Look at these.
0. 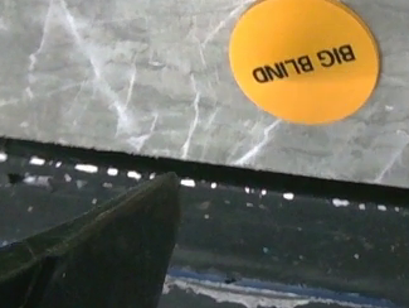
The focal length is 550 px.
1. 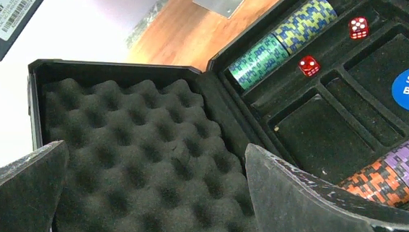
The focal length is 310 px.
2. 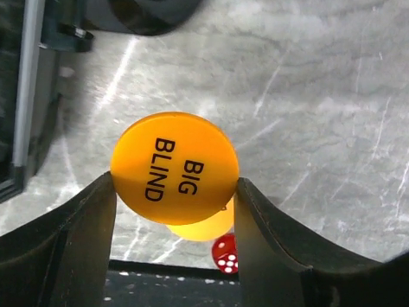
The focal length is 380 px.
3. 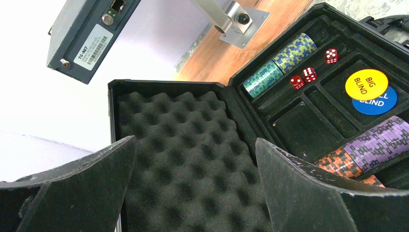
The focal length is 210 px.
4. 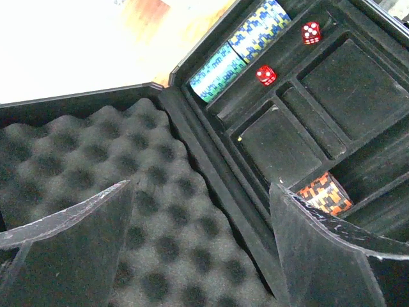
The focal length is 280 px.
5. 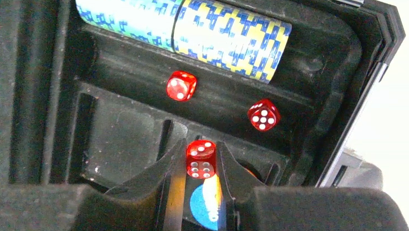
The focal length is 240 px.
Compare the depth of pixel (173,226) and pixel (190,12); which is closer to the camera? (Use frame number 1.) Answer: pixel (173,226)
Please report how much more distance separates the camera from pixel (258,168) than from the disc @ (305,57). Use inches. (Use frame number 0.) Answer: 1.7
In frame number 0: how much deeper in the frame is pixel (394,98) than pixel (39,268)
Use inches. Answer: 3.0
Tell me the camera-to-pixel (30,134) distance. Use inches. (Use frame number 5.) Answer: 7.3
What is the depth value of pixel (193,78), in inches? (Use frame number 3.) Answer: 21.8
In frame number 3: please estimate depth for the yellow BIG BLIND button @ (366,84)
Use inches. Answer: 11.6
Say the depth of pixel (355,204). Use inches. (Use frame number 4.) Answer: 10.4
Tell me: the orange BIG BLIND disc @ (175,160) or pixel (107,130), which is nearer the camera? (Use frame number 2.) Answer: orange BIG BLIND disc @ (175,160)
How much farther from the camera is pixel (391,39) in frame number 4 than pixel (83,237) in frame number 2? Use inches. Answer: 5.5
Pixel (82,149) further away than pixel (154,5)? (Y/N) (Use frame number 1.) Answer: N
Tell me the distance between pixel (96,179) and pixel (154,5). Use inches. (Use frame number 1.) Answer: 17.8
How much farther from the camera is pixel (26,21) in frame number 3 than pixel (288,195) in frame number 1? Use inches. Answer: 13.6
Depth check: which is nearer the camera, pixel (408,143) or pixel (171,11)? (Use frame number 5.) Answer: pixel (171,11)
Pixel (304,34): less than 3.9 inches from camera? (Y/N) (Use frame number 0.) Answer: N
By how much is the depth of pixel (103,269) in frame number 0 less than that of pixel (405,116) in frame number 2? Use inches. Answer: 4.0
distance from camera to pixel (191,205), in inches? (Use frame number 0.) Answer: 9.3
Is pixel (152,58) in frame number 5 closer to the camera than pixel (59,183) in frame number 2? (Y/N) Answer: Y
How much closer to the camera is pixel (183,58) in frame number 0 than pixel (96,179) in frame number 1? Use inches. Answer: 2.9
